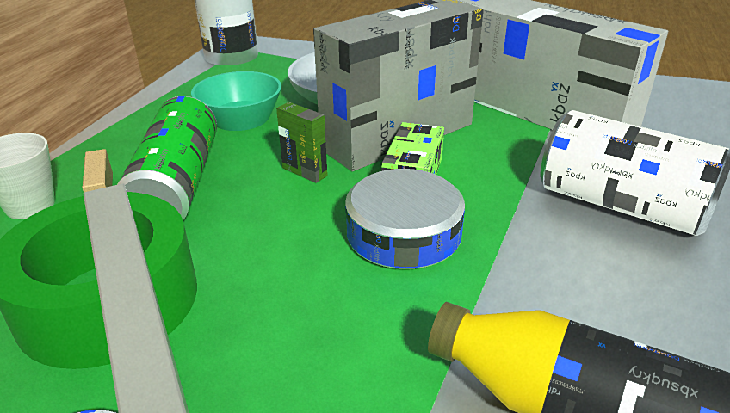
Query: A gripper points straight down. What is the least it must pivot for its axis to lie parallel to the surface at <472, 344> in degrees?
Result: 35
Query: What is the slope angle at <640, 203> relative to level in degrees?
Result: 78
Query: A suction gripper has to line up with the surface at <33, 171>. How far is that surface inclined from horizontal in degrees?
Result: 81
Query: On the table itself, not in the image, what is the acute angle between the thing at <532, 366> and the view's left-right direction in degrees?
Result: 28
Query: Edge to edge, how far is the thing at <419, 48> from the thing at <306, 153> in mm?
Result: 21
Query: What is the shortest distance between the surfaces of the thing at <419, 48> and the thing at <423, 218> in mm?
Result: 56
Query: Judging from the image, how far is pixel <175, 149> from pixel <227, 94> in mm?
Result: 185
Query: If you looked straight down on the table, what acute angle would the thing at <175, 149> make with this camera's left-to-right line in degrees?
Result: 88
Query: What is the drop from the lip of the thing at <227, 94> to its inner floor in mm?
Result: 27
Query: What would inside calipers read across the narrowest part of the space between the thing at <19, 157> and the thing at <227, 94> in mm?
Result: 142
